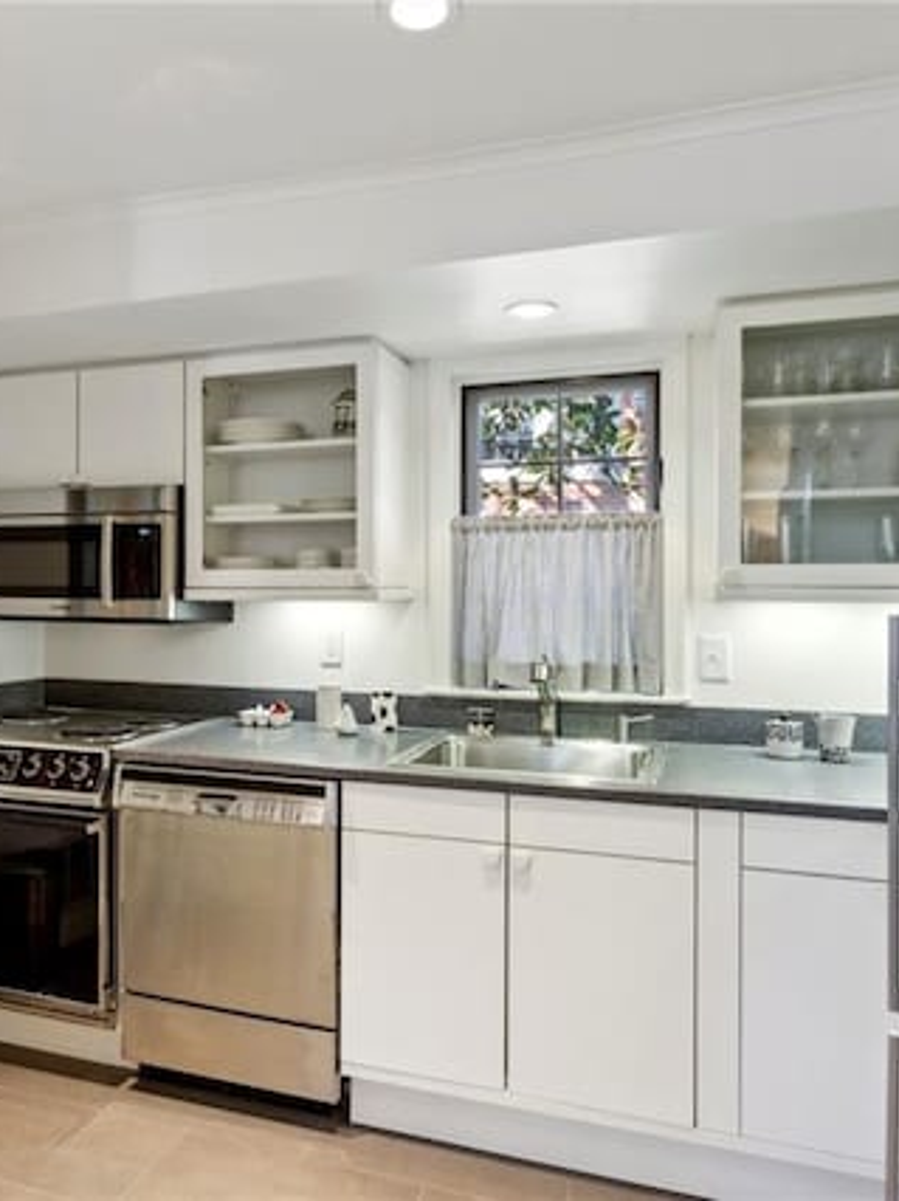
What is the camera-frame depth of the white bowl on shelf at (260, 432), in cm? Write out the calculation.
Edge pixels: (217, 430), (304, 430)
Real span across the line of sight ≈ 27.8 cm
Apparent span = 304 − 217 = 87 px
Focal length ≈ 920 px
Depth = focal length × real span / apparent span = 920 × 27.8 / 87 = 294.0 cm
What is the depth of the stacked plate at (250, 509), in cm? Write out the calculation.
Edge pixels: (210, 509), (282, 508)
Real span across the line of sight ≈ 23.0 cm
Apparent span = √((282 − 210)² + (509 − 508)²) = 72 px
Depth = focal length × real span / apparent span = 920 × 23.0 / 72 = 293.9 cm
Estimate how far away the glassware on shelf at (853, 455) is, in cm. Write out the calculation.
Edge pixels: (852, 423), (852, 487)
Real span across the line of sight ≈ 16.7 cm
Apparent span = 487 − 423 = 64 px
Depth = focal length × real span / apparent span = 920 × 16.7 / 64 = 240.1 cm
